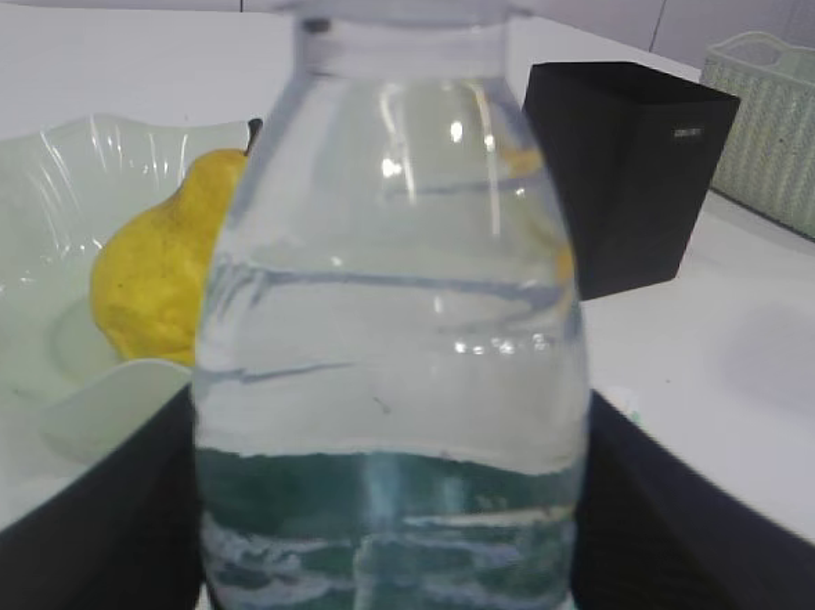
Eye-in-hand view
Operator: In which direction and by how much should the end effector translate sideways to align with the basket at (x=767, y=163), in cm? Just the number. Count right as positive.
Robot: 26.0
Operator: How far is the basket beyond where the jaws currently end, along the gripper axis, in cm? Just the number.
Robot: 35.3
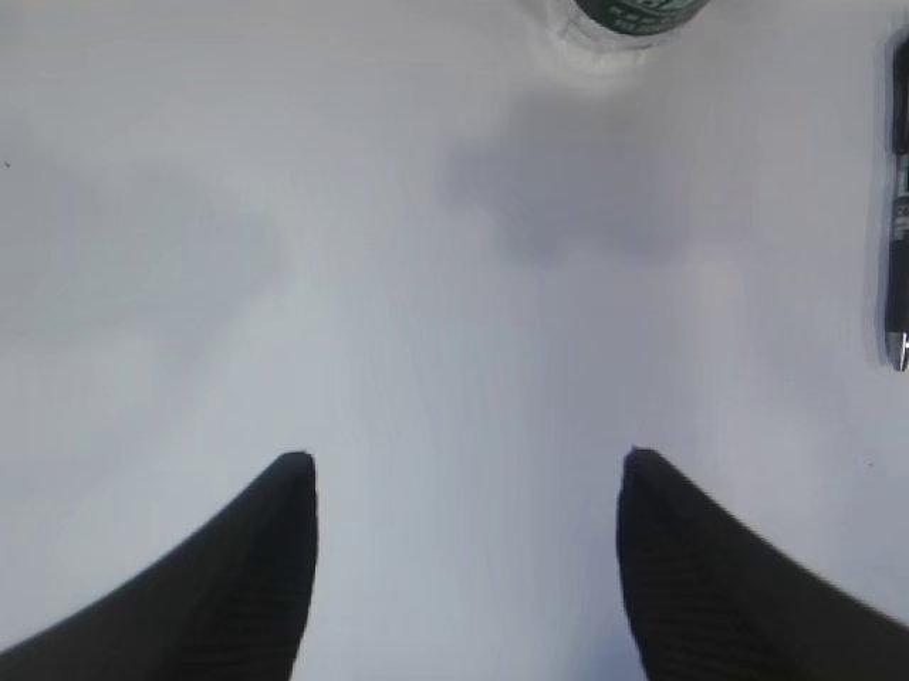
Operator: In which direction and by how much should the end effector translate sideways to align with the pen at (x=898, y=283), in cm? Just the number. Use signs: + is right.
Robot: 17.1
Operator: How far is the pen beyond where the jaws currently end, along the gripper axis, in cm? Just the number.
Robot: 16.3
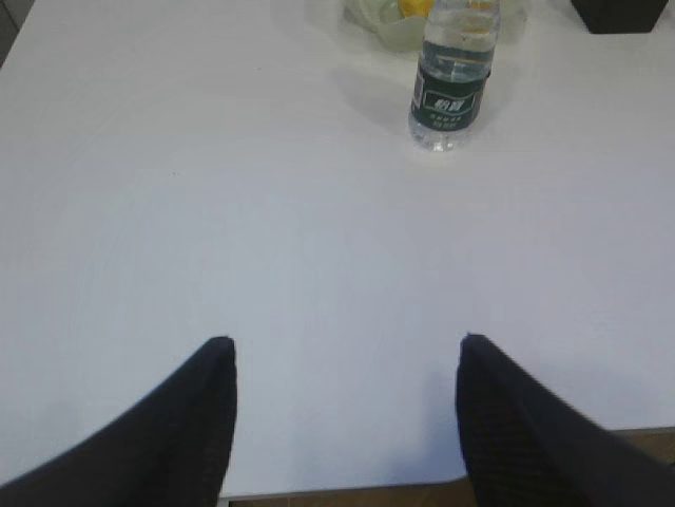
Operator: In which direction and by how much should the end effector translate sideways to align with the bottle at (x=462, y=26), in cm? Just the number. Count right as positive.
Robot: 8.5
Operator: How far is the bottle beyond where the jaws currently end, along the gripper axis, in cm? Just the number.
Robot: 30.3
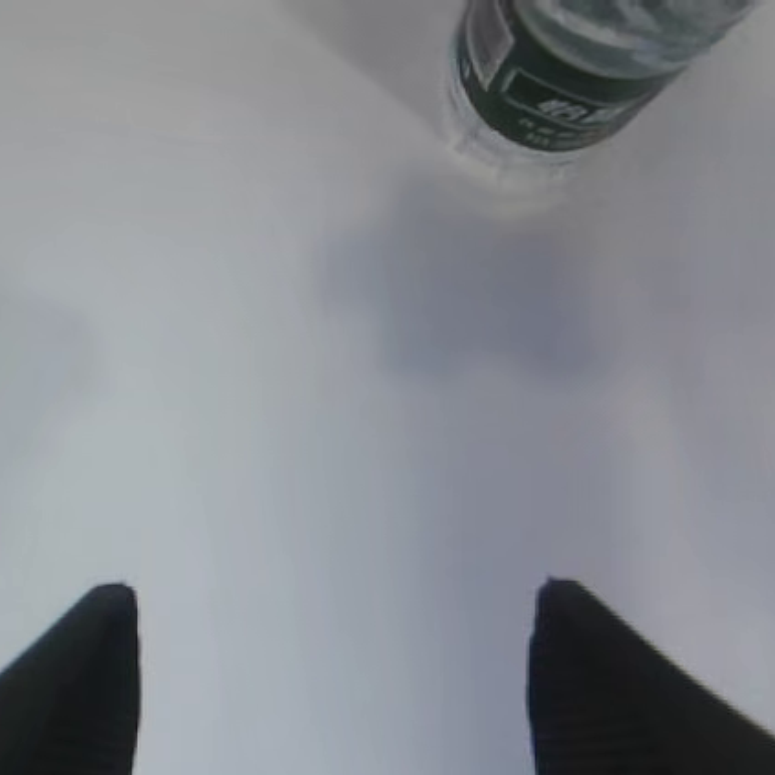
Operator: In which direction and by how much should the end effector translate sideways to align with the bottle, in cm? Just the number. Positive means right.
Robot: 5.1
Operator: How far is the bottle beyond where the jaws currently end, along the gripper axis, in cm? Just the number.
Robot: 12.4
